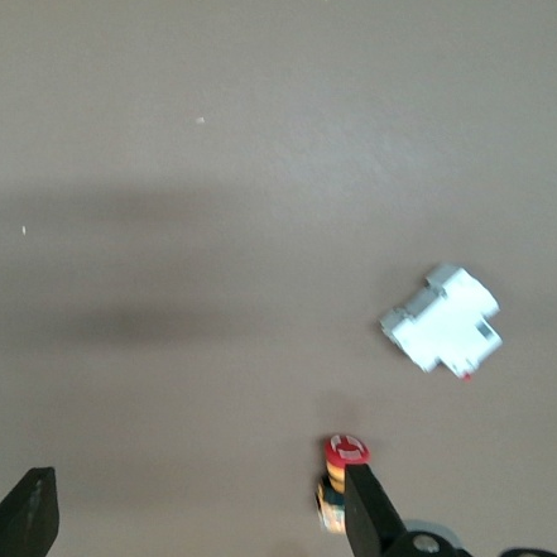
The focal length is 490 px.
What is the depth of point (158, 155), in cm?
38.3
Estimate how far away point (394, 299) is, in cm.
40.9
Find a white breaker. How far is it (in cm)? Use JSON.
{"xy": [441, 326], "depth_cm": 38.0}
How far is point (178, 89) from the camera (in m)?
0.37
